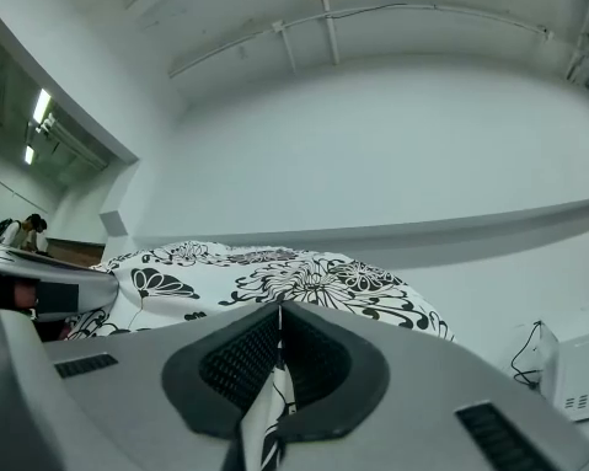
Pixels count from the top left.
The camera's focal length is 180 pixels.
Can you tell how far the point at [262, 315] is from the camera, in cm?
about 9.4 centimetres

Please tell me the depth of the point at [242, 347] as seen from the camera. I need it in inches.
about 2.9 inches

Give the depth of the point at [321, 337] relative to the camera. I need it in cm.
about 7.9 centimetres

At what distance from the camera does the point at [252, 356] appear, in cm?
about 8.2 centimetres

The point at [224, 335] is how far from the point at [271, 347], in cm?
about 3.5 centimetres

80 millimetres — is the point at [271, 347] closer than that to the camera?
nope

